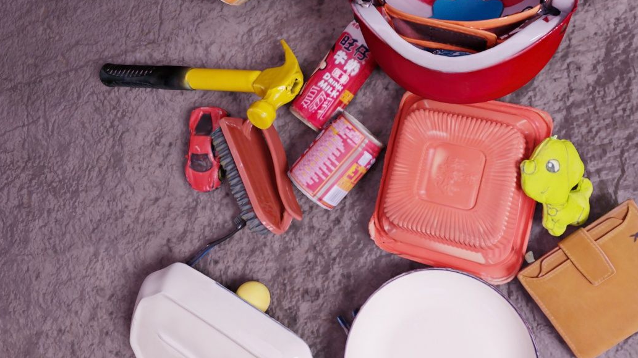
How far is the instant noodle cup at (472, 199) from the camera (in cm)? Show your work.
Opposite edges: (492, 100), (452, 268)
Actual span across the view ≈ 17.5 cm
Apparent span = sqrt((492 - 452)^2 + (268 - 100)^2) = 173 px
Focal length ≈ 570 px
Distance = focal length * actual span / apparent span = 570 * 17.5 / 173 = 57.7 cm
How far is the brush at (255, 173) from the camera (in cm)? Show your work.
Opposite edges: (234, 117), (280, 234)
Actual span across the view ≈ 14.5 cm
Apparent span = sqrt((280 - 234)^2 + (234 - 117)^2) = 126 px
Distance = focal length * actual span / apparent span = 570 * 14.5 / 126 = 65.6 cm
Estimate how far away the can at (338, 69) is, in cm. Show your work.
Opposite edges: (359, 26), (293, 115)
Actual span across the view ≈ 12.5 cm
Apparent span = sqrt((359 - 293)^2 + (115 - 26)^2) = 111 px
Distance = focal length * actual span / apparent span = 570 * 12.5 / 111 = 64.2 cm
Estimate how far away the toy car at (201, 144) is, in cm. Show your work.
Opposite edges: (209, 106), (202, 192)
Actual span across the view ≈ 10.6 cm
Apparent span = sqrt((209 - 202)^2 + (192 - 106)^2) = 86 px
Distance = focal length * actual span / apparent span = 570 * 10.6 / 86 = 70.3 cm
